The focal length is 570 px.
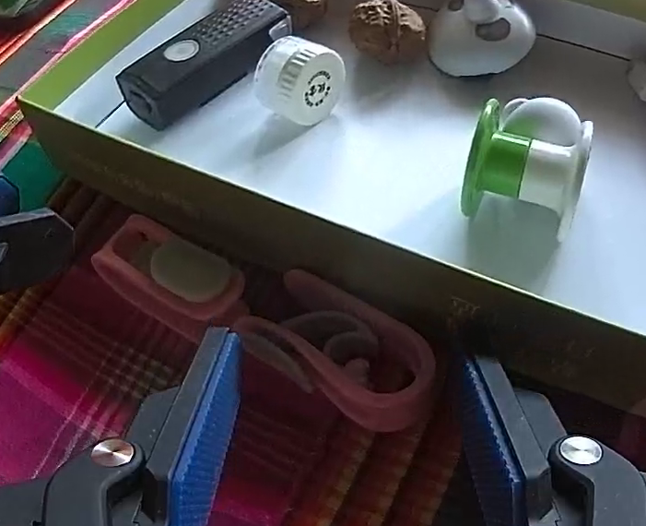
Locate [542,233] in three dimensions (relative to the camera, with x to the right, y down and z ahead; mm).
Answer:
(63, -7, 155)

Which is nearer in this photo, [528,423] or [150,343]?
[528,423]

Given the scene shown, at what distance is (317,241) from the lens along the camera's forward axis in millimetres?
129

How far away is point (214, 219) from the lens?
0.15 m

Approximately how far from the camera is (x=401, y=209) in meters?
0.17

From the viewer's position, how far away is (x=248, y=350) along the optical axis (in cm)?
13.5

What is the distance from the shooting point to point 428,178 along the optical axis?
172 millimetres

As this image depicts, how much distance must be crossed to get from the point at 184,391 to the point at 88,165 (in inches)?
4.03

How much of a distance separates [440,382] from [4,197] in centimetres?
13.7

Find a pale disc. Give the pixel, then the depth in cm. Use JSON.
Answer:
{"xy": [191, 270], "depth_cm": 13.8}

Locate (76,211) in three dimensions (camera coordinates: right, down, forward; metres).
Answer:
(-0.086, -0.016, 0.184)

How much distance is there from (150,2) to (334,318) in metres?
0.15

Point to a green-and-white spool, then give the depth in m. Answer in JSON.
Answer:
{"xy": [524, 168], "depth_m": 0.140}

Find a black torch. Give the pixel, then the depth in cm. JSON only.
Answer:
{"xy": [197, 62], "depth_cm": 18.5}

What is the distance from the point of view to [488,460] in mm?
89

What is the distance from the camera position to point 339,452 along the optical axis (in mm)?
130

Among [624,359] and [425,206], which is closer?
[624,359]

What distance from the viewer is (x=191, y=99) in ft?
0.63

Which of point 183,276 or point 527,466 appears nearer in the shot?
point 527,466

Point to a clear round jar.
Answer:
(303, 80)

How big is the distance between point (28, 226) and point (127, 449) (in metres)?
0.07

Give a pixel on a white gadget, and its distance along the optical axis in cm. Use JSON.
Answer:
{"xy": [478, 31], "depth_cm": 18.4}
